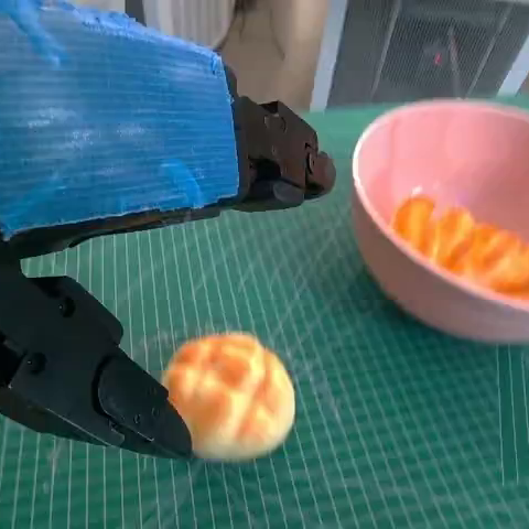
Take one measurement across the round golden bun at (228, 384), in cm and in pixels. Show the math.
True span ~ 7.4 cm
Edge pixels: (205, 335), (261, 455)
Span in pixels = sqrt((261 - 205)**2 + (455 - 335)**2) = 132 px
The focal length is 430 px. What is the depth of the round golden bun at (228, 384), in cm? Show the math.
Distance from the camera = focal length * true span / span in pixels = 430 * 7.4 / 132 = 24.1 cm
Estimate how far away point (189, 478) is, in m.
0.25
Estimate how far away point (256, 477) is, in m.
0.25
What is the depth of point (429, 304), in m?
0.25
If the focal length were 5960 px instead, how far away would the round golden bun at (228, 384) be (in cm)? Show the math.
Distance from the camera = focal length * true span / span in pixels = 5960 * 7.4 / 132 = 334.1 cm
